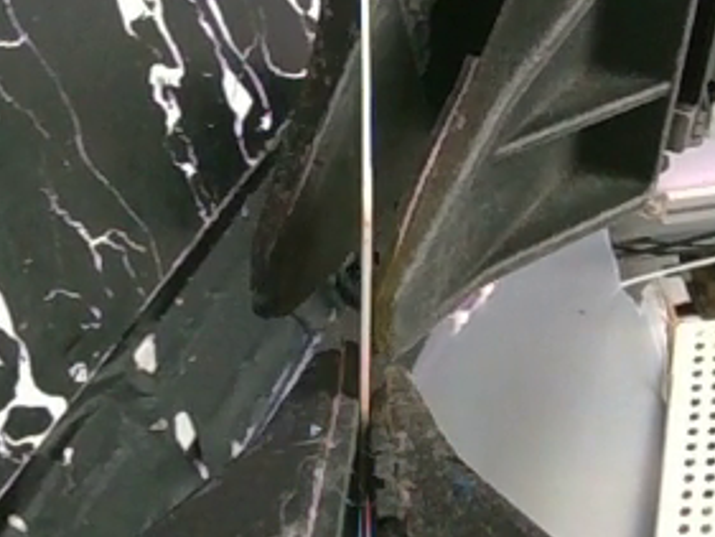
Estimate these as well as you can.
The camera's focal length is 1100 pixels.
camera-to-surface at x=362, y=215 distance ... 7 in
camera-to-surface at x=400, y=449 distance ... 4 in
camera-to-surface at x=489, y=120 distance ... 7 in
camera-to-surface at x=222, y=103 distance ... 16 in
camera-to-surface at x=382, y=403 distance ... 5 in
camera-to-surface at x=54, y=530 distance ... 12 in
the surface at x=189, y=459 → the surface at x=362, y=215 length ... 9 in
the surface at x=189, y=459 observed depth ... 14 in
